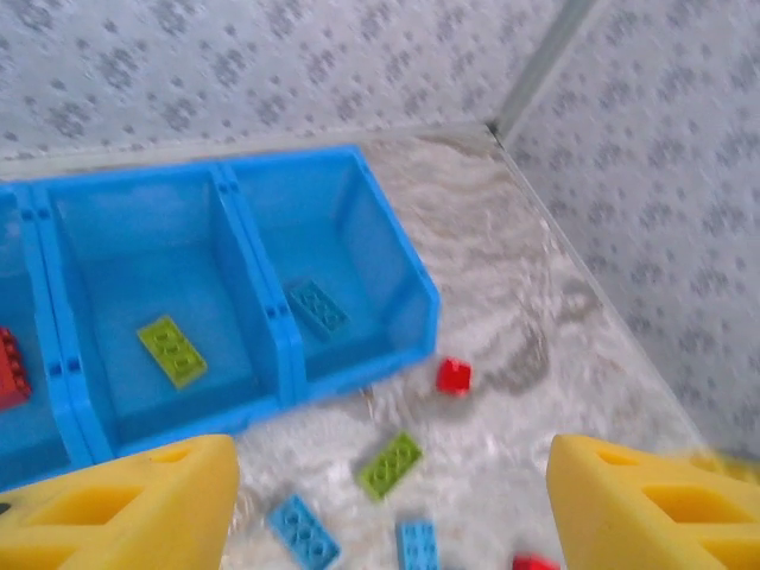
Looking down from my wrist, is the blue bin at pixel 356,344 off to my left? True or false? True
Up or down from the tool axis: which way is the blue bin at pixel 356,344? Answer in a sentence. In the gripper frame, the vertical direction toward the blue bin at pixel 356,344 is down.
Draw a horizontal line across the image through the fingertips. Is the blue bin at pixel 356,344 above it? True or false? True.
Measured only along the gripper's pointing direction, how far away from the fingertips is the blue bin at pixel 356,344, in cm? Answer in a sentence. Moving straight along its axis, the tool tip reaches the level of the blue bin at pixel 356,344 after 36.6 cm.
